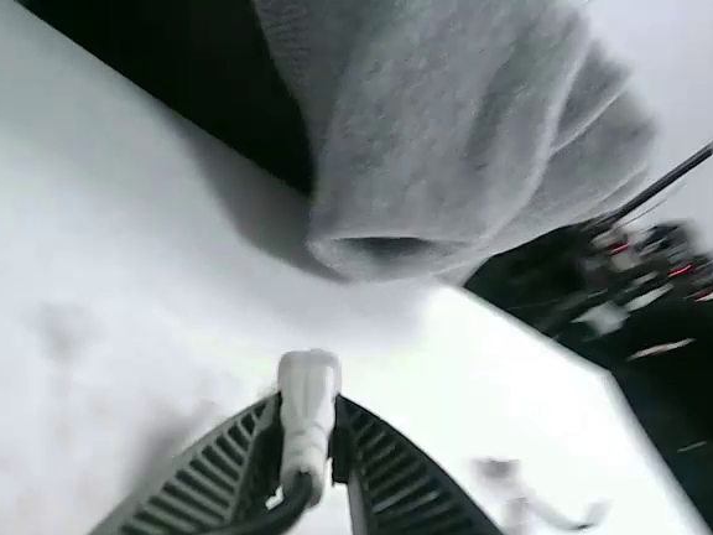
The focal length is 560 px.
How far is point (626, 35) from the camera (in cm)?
222.5
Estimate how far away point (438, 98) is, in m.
0.344
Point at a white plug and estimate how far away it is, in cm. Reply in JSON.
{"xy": [310, 374], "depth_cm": 12.7}
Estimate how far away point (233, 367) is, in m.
0.296
